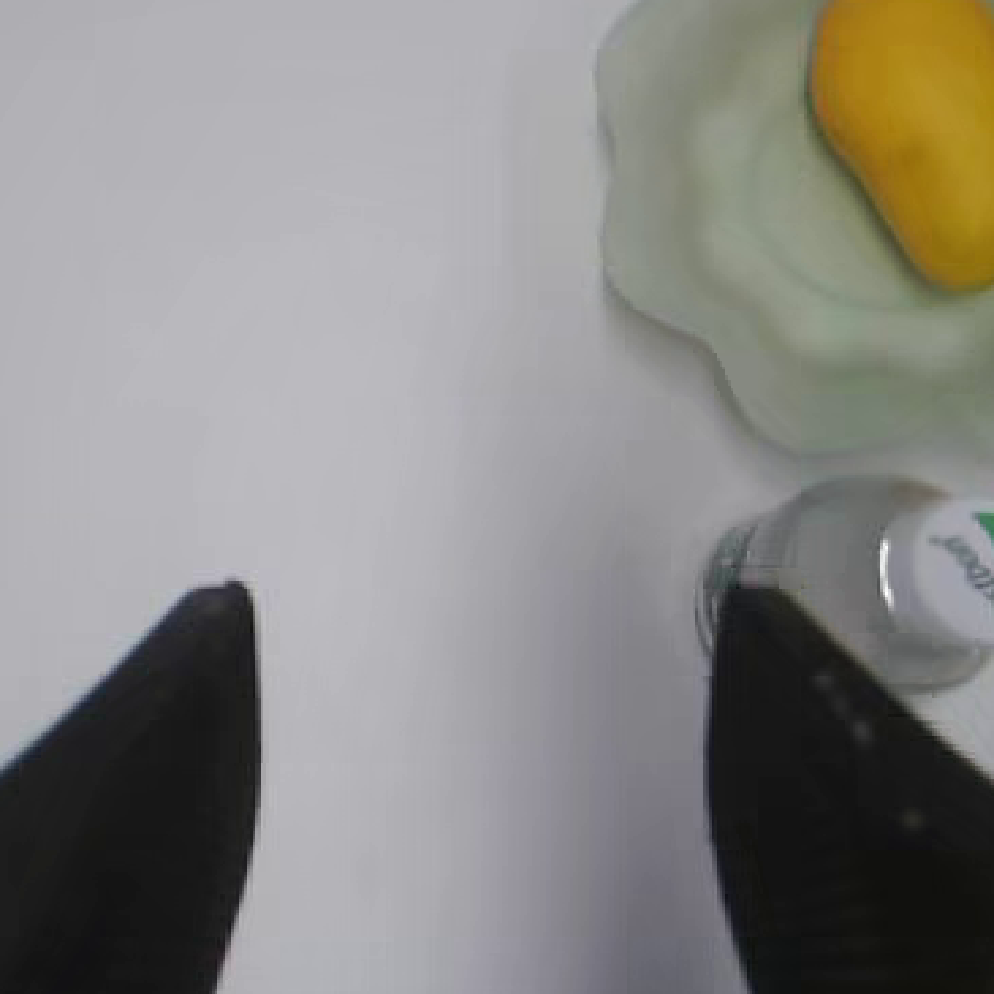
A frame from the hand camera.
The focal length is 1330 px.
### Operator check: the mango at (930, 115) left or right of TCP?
To bring the tool in line with the mango at (930, 115), nudge it right.

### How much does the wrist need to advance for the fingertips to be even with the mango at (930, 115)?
The fingertips would come level with the mango at (930, 115) after a forward move of 32.8 centimeters.

